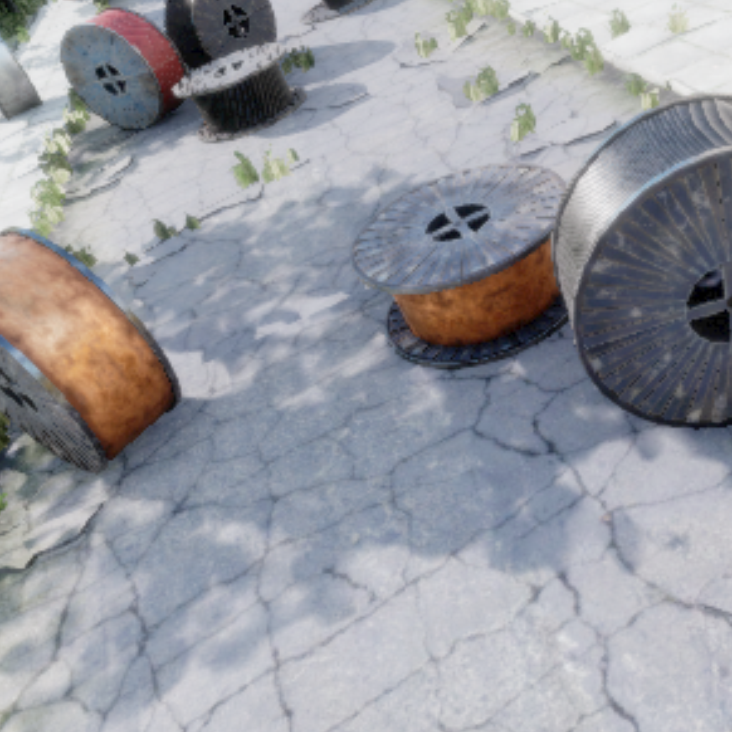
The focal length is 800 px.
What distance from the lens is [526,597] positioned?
16.4 feet

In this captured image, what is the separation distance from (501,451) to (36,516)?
4.35 metres

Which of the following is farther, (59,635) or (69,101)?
(69,101)

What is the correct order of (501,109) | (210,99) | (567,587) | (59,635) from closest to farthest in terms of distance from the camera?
(567,587) < (59,635) < (501,109) < (210,99)

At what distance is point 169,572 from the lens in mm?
6621

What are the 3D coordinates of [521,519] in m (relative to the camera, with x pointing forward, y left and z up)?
(5.51, -1.11, -1.07)

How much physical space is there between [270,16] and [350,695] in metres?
16.0

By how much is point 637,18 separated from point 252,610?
11.1 meters

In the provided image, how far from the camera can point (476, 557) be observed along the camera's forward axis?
5.43 meters

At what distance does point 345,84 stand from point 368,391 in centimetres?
934

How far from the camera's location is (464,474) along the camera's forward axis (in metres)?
6.09

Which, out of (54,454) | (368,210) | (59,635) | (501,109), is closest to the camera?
(59,635)

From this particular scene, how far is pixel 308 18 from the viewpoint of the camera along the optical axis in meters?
20.1

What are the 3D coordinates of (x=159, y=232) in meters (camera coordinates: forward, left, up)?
(12.09, 2.72, 1.86)

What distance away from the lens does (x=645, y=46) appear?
1127cm

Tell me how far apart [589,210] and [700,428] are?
1847 mm

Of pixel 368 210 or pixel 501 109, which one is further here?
pixel 501 109

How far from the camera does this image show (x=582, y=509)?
5342mm

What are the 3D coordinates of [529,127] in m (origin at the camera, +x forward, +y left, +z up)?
(10.43, -2.21, 3.17)

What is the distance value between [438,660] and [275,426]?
3146mm

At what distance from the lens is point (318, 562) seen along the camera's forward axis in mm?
6032

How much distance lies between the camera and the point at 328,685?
5173mm
